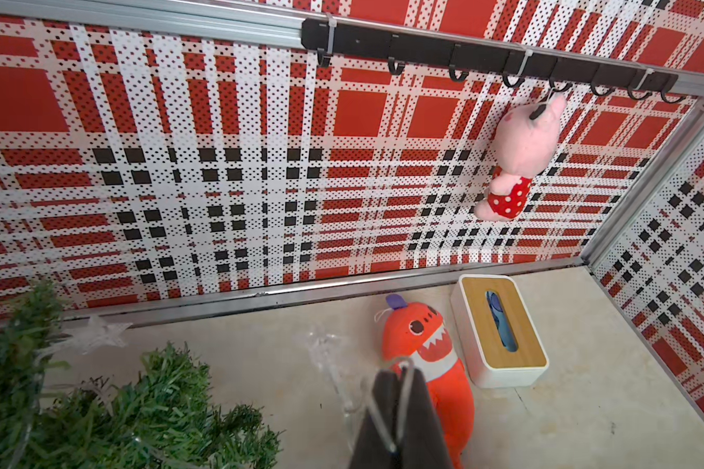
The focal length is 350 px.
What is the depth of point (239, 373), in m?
0.53
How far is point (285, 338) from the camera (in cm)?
58.5
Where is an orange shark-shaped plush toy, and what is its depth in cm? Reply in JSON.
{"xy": [416, 338], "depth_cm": 53.5}
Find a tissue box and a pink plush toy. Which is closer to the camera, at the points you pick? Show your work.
Tissue box: at (496, 366), depth ~ 56.7 cm
Pink plush toy: at (527, 130), depth ~ 48.8 cm
Depths: 48.8 < 56.7
Closer to the camera: pink plush toy
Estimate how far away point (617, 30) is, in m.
0.52
